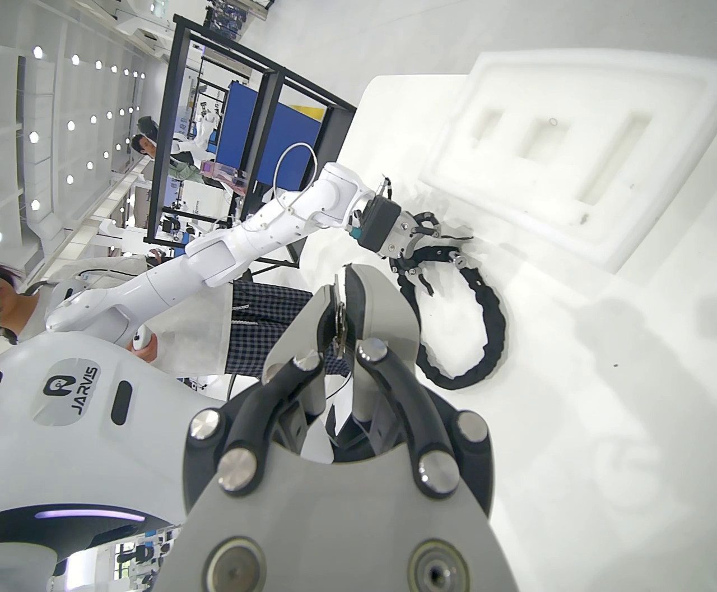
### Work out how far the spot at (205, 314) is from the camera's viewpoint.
roughly 80.2 centimetres

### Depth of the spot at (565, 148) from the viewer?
roughly 28.8 centimetres

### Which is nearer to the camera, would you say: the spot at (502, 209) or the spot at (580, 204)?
the spot at (580, 204)

